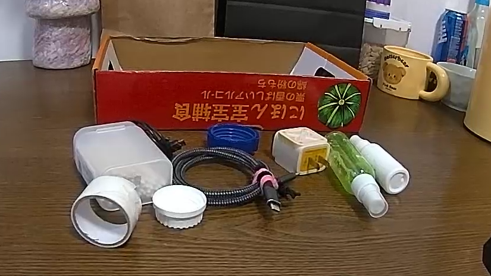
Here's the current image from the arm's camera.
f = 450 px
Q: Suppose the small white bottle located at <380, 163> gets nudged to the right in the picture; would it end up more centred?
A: no
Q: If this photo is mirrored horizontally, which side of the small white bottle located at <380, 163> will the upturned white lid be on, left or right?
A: right
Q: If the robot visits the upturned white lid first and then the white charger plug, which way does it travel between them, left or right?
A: right
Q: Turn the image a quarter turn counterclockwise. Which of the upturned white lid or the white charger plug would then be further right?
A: the upturned white lid
